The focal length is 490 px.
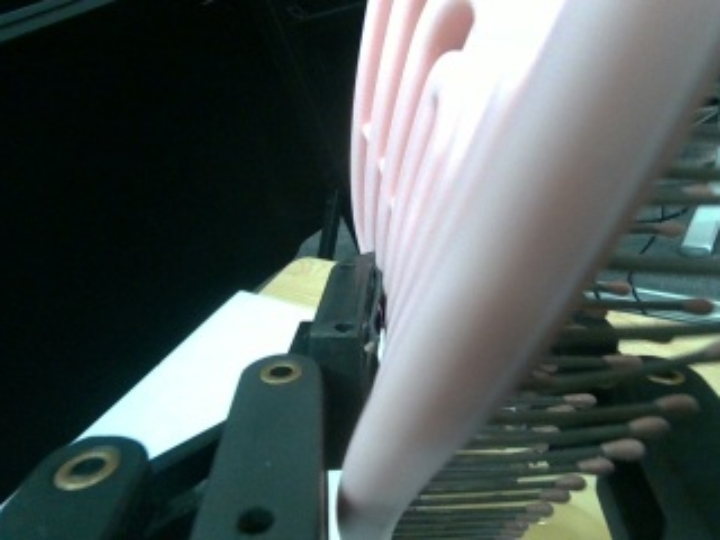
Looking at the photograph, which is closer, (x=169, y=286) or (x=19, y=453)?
(x=19, y=453)

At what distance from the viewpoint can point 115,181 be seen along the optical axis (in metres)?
1.032

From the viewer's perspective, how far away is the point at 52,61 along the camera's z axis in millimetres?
913

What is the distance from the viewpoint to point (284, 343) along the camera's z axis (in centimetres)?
49.7

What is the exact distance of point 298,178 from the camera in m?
1.485

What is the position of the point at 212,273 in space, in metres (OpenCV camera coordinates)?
(-0.366, 0.008, 1.253)

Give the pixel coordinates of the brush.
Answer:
[480,226]

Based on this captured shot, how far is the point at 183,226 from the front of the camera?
1.173 meters

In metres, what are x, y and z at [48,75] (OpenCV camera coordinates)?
(-0.557, -0.350, 0.911)

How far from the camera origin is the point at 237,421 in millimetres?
66

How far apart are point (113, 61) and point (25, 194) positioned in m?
0.318

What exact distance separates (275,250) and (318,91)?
47.6 cm

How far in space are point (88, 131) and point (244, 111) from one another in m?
0.414

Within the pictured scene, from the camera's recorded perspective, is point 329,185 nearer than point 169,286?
No

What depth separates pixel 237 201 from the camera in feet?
4.279

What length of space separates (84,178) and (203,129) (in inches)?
12.48

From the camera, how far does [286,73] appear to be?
4.514 ft

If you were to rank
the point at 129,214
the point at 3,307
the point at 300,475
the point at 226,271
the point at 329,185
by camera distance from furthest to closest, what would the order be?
the point at 329,185 → the point at 226,271 → the point at 129,214 → the point at 3,307 → the point at 300,475
